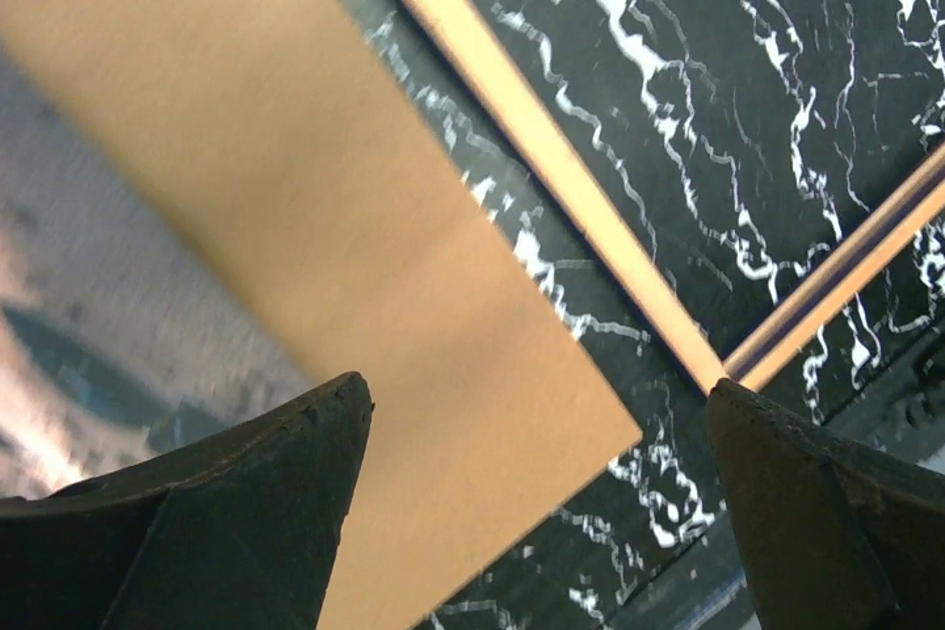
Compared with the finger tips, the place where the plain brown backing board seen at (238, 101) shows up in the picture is higher.
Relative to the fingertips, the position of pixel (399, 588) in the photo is lower.
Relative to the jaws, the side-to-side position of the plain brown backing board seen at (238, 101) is 0.101 m to the left.
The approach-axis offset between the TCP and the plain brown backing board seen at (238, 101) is 0.095 m.
